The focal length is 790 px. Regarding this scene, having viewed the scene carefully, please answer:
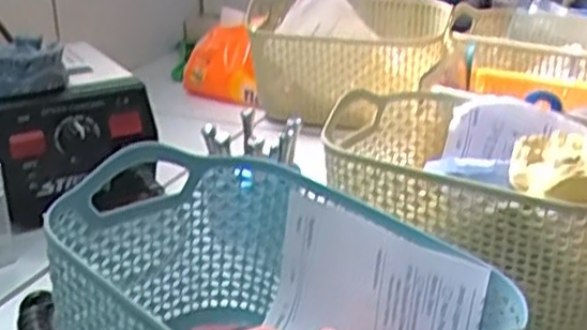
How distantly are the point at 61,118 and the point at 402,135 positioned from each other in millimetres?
205

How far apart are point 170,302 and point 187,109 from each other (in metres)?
0.374

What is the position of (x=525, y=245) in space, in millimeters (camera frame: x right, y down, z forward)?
(104, 36, 348)

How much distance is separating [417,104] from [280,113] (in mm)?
209

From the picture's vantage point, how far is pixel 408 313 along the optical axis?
1.017 ft

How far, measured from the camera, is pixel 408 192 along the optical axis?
37.1cm

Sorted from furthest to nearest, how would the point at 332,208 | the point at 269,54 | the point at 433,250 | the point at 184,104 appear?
the point at 184,104 > the point at 269,54 > the point at 332,208 > the point at 433,250

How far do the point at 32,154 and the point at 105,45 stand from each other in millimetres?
383

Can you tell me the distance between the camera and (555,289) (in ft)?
1.146

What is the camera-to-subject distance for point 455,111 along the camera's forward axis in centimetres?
44.9

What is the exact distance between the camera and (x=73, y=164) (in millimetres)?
479

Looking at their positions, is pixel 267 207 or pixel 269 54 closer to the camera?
pixel 267 207

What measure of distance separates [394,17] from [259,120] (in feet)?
0.483

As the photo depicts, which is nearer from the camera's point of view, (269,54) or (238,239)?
(238,239)

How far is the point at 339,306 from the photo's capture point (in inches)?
13.35

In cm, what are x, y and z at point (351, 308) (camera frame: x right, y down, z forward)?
(2.5, 6.1, 33.3)

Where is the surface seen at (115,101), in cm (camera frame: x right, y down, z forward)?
(-10.9, -3.9, 49.0)

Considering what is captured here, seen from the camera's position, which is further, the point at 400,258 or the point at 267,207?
the point at 267,207

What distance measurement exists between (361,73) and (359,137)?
16.6cm

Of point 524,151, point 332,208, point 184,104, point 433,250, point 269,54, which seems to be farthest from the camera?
point 184,104

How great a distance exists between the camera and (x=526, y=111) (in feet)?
1.422

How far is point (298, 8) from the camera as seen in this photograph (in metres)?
0.632

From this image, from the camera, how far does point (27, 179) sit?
18.87 inches
